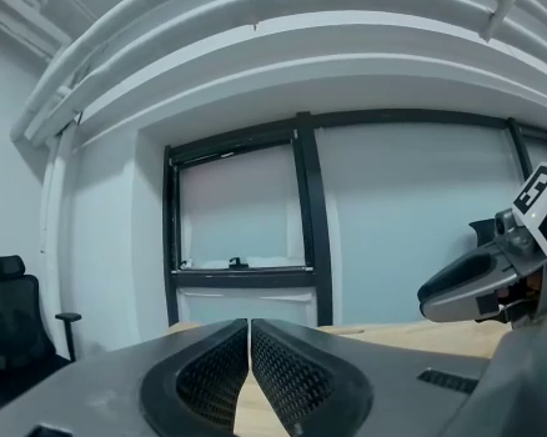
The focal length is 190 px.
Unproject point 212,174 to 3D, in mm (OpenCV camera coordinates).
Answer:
(-363, -274, 1091)

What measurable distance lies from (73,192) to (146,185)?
2.363ft

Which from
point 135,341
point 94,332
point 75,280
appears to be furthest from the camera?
point 75,280

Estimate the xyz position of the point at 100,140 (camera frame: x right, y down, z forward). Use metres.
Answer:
(-1.149, -0.560, 0.915)

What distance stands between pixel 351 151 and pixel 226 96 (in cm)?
71.4

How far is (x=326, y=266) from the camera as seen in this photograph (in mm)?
870

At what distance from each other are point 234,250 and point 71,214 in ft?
4.035

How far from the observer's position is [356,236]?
0.965 metres

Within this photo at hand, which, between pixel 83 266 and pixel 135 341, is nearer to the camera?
pixel 135 341

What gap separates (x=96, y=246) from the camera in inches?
31.84

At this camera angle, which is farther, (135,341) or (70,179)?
(70,179)

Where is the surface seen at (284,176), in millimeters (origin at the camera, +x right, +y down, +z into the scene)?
(60, -230, 1032)

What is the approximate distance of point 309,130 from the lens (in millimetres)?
971

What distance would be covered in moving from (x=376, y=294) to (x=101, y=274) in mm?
1530

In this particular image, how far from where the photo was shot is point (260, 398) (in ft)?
0.944

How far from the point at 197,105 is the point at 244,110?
0.777 ft

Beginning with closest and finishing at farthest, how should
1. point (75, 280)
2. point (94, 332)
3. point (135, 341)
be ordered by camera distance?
point (135, 341) → point (94, 332) → point (75, 280)

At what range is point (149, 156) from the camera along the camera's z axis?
93.7 centimetres

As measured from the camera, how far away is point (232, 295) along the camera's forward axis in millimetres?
988

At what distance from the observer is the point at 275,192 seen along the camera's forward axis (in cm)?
103.2

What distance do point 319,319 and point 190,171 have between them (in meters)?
1.123

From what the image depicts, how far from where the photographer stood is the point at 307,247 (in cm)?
91.2

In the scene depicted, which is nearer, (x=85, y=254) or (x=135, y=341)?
(x=135, y=341)
